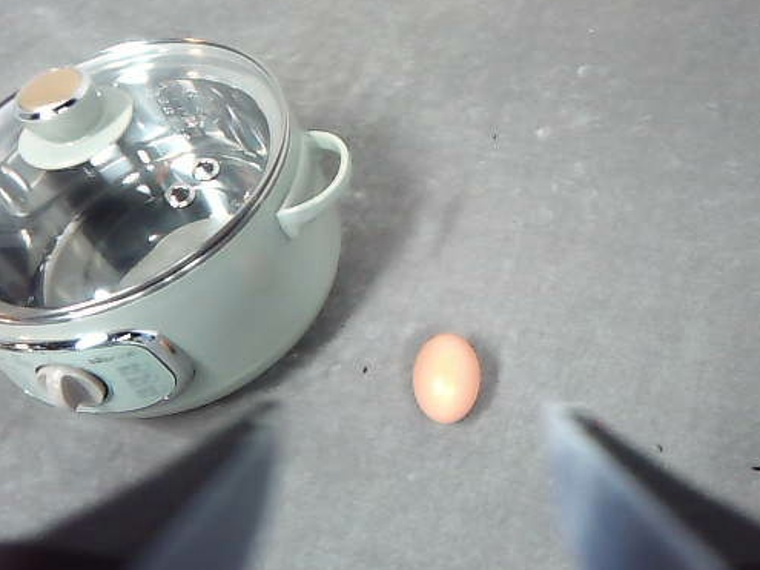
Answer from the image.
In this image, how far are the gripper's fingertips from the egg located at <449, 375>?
297 millimeters
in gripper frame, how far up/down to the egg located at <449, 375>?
132 millimeters down
